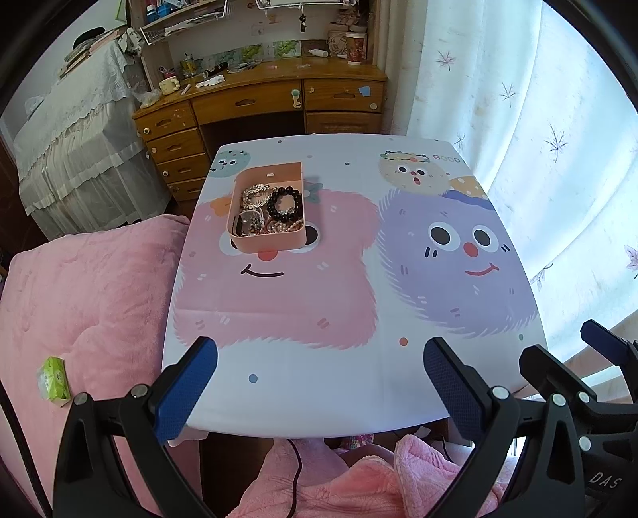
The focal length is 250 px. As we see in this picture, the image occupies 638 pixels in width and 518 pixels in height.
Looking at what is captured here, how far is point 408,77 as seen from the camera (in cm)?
57.5

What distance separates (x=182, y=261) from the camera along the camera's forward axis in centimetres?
40.1

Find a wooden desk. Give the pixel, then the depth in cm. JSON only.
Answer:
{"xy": [259, 99], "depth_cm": 82.5}

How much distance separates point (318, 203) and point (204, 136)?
2.963 feet

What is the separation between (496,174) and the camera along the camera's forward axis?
41.3 cm

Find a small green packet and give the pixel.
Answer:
[53, 377]

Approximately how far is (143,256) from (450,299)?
0.747 meters

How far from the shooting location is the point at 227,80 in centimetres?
78.1

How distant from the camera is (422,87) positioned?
0.515 m

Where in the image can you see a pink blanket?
[87,302]

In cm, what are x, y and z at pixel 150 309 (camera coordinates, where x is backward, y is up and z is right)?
(-52.5, -10.2, -43.5)

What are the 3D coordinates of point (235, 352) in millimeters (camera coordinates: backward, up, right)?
(-322, -117, -118)

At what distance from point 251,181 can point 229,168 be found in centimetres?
11.6

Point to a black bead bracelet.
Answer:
(284, 205)

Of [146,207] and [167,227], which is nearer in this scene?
[167,227]

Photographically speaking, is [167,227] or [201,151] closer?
[167,227]

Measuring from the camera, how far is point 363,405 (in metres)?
0.284

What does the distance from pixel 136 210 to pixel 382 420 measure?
1.507 meters

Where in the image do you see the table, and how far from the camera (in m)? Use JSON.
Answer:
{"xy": [319, 383], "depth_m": 0.301}

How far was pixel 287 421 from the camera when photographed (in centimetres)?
27.6

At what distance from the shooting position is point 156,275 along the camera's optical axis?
57.0 centimetres

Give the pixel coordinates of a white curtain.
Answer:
(538,139)

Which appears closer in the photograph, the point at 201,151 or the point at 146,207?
the point at 201,151
